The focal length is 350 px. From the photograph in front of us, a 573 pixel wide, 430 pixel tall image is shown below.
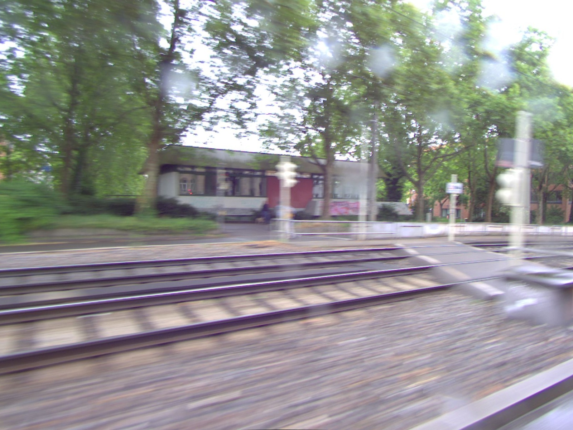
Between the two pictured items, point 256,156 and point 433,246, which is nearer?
point 433,246

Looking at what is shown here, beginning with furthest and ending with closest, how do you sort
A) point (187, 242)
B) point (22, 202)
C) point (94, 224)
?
point (94, 224)
point (22, 202)
point (187, 242)

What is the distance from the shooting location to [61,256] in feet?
24.7

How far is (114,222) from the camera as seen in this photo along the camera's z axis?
47.0 feet

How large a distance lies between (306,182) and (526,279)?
26.9 metres

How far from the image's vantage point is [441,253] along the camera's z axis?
10.6 metres

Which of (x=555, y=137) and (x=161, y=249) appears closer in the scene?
(x=161, y=249)

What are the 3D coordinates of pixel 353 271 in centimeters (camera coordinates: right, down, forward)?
(153, 123, 804)

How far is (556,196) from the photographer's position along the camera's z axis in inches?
2722

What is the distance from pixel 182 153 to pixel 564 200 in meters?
67.7

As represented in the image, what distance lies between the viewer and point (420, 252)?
427 inches

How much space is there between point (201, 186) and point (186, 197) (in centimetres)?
699

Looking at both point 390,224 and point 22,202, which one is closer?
point 22,202

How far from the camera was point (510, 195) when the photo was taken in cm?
640

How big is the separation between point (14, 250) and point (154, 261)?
3223 mm

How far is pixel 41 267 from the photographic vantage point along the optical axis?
7048mm

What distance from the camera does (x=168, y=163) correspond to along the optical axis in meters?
26.6

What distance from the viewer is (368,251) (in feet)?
39.0

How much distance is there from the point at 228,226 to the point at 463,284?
13.9 meters

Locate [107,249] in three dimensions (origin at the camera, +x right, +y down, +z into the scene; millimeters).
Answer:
(-4390, 824, 8656)

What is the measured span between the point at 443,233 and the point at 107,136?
26.8 m

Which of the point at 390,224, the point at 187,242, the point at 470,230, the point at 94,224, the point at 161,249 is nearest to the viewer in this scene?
the point at 161,249

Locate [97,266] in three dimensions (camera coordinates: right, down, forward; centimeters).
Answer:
(-354, 93, 659)
